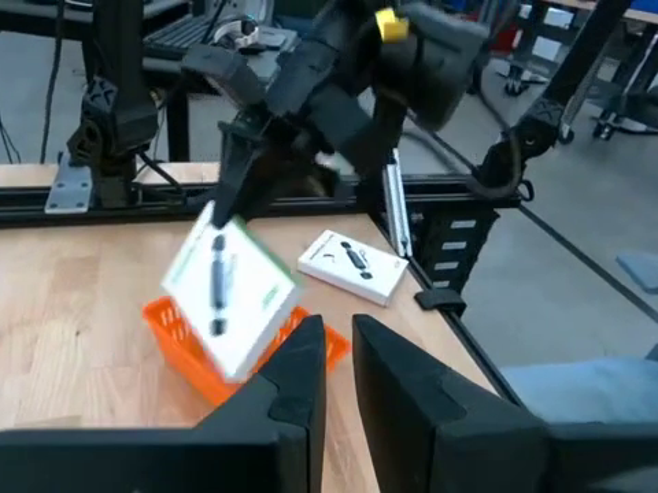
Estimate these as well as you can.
The image puts the point at (x=357, y=55) at a depth of 328 mm.
Checking the point at (x=331, y=358) against the point at (x=470, y=389), the one with less depth is the point at (x=470, y=389).
Relative to the camera, the point at (x=498, y=436) sits at a depth of 44 mm.
From the point at (x=357, y=55) to the point at (x=470, y=389) it is 306 mm.
From where the picture was taken, the point at (x=444, y=78) is about 316 mm away.
The point at (x=614, y=118) lies at roughly 3812 mm from the camera.
The real-world distance between the point at (x=498, y=436) and the point at (x=331, y=358) is approximately 397 mm.
